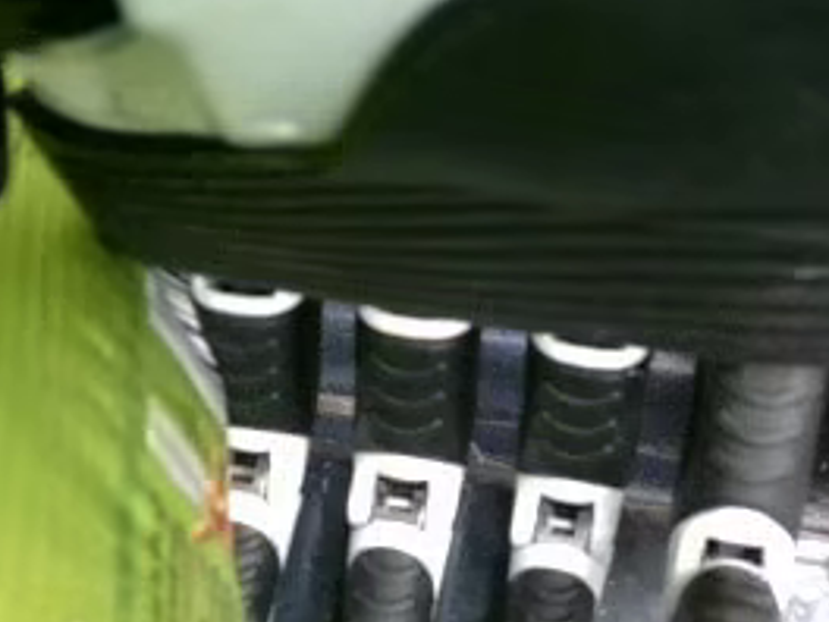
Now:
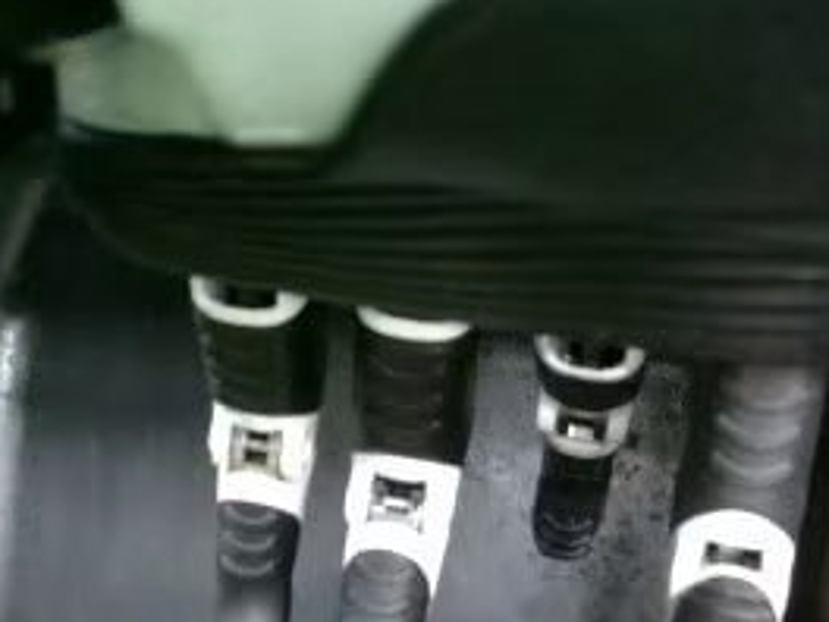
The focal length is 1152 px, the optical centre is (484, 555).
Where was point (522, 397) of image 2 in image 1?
hidden
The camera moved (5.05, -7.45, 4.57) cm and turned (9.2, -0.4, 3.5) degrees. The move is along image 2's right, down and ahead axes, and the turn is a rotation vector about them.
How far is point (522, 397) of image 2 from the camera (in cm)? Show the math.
Match in image 1: hidden, so can't triangulate
Depth ≈ 40.5 cm
